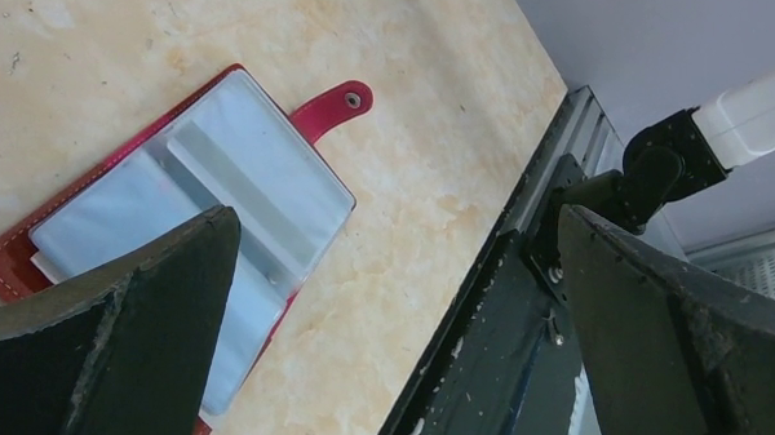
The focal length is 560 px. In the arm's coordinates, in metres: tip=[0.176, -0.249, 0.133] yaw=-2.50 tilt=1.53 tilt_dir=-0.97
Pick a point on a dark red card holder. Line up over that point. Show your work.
Dark red card holder: at (4, 269)
Going straight down, the gripper lands at: (176, 331)
Gap right in the image ≈ -0.065 m
Gap up in the image ≈ 0.003 m
Image right, in the arm's axes = (cos(yaw), sin(yaw)) = (cos(-2.50), sin(-2.50)) = (-0.801, -0.598)
Image up, in the arm's axes = (-sin(yaw), cos(yaw)) = (0.598, -0.801)
Move = gap right × image right + gap up × image up = -0.065 × (-0.801, -0.598) + 0.003 × (0.598, -0.801) = (0.054, 0.036) m
Goal = tip + move = (0.176, -0.249) + (0.054, 0.036) = (0.230, -0.213) m
Length of the move = √(0.054² + 0.036²) = 0.065 m
Lined up before moving (within 0.02 m)? 0.065 ≥ 0.02, so no
